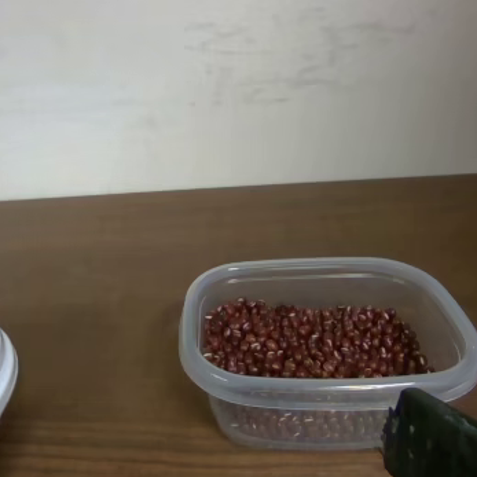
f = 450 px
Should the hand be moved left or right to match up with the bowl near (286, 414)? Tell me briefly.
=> Right, as far as I can tell.
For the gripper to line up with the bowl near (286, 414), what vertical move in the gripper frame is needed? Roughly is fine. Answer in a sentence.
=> Moving 111 mm down aligns it.
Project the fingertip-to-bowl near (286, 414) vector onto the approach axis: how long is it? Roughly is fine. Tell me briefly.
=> Around 108 mm to go.
